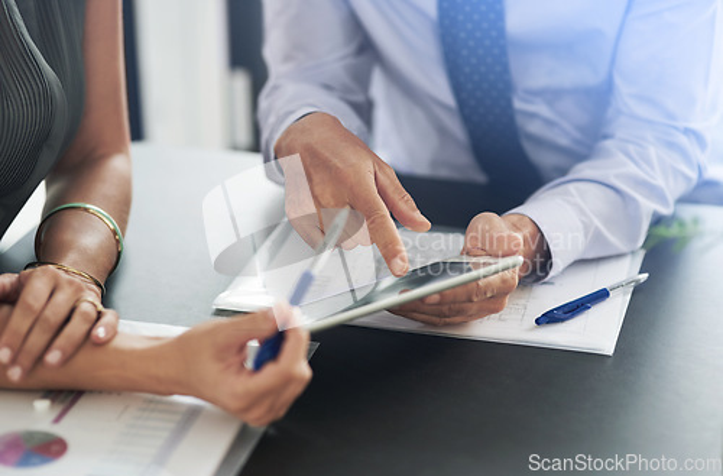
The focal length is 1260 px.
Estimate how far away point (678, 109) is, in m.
1.320
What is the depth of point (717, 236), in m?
1.296
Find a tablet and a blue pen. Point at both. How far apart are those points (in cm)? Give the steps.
Tablet: at (402, 288), depth: about 100.6 cm
Blue pen: at (302, 287), depth: about 101.0 cm
Gap in the image plane: about 8.0 cm
Depth gap = 101.0 - 100.6 = 0.4 cm
Total distance = sqrt(gap in the image plane^2 + depth gap^2) = sqrt(8.0^2 + 0.4^2) = 8.0 cm
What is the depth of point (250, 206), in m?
1.284
